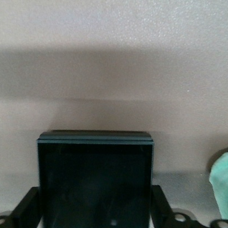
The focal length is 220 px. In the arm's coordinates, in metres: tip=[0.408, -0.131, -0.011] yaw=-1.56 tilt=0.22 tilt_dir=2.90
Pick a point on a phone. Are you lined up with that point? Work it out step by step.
Phone: at (95, 183)
Spot straight below the gripper: (96, 192)
Offset right in the image ≈ 0.002 m
Offset up in the image ≈ 0.024 m
Image right, in the arm's axes = (cos(yaw), sin(yaw)) = (cos(-1.56), sin(-1.56)) = (0.011, -1.000)
Image up, in the arm's axes = (-sin(yaw), cos(yaw)) = (1.000, 0.011)
Move = offset right · image right + offset up · image up = 0.002 · (0.011, -1.000) + 0.024 · (1.000, 0.011) = (0.024, -0.002) m
New position = tip + move = (0.408, -0.131) + (0.024, -0.002) = (0.432, -0.133) m
Distance to move = √(0.024² + (-0.002)²) = 0.024 m
Lined up (within 0.02 m)? 0.024 ≥ 0.02, so no
